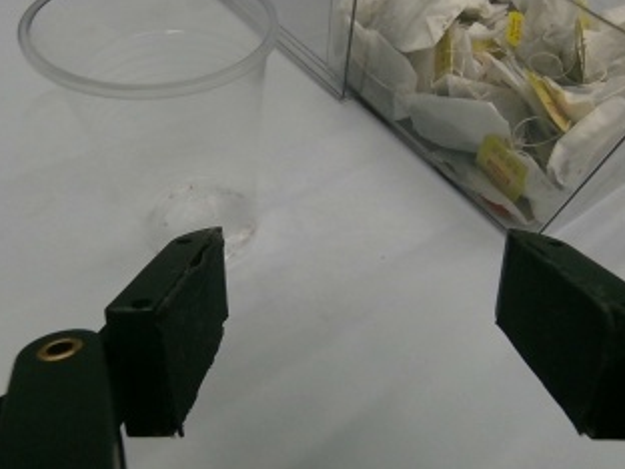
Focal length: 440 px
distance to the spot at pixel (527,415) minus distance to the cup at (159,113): 4 cm.
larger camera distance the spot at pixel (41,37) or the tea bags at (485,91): The tea bags at (485,91).
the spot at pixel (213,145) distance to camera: 13 cm.
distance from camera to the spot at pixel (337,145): 24 cm.
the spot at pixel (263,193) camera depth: 21 cm.
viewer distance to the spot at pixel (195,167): 14 cm.
